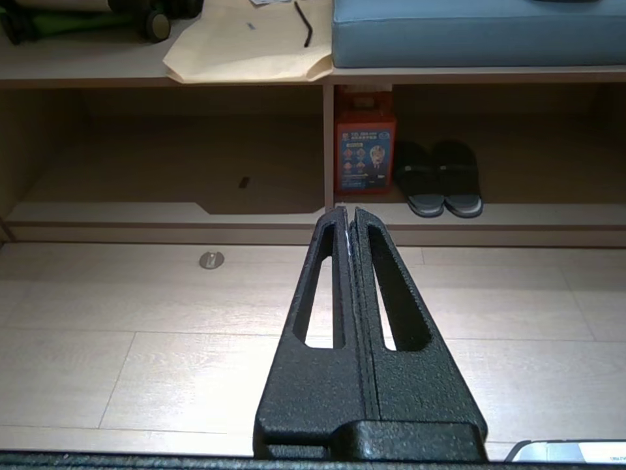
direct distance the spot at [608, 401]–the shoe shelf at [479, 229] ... 41.0 centimeters
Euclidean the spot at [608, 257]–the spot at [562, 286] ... 15.8 centimeters
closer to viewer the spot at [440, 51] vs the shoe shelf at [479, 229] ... the spot at [440, 51]
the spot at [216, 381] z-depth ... 79.0 centimeters
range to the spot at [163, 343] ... 85.1 centimeters
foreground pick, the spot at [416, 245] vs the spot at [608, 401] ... the spot at [608, 401]
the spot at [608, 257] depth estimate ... 97.4 centimeters
